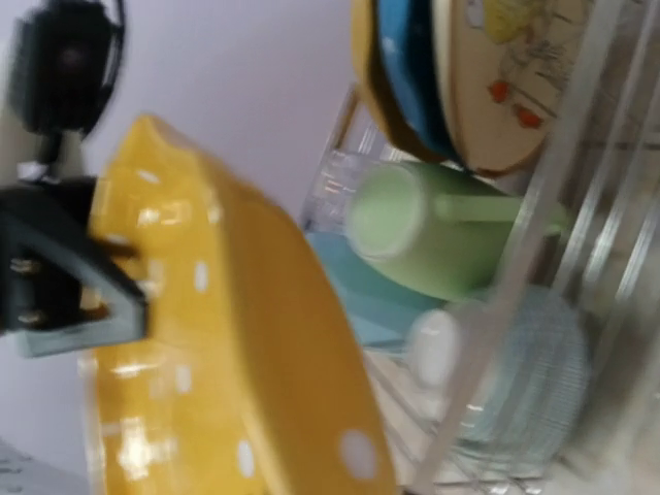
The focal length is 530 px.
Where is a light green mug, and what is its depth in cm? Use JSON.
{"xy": [427, 224], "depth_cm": 27.3}
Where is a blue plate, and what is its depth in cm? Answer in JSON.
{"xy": [404, 20], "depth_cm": 22.7}
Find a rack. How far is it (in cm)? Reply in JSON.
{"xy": [594, 167], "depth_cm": 31.8}
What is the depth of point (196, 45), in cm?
61.6
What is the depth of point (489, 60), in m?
0.259
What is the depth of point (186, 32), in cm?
60.9
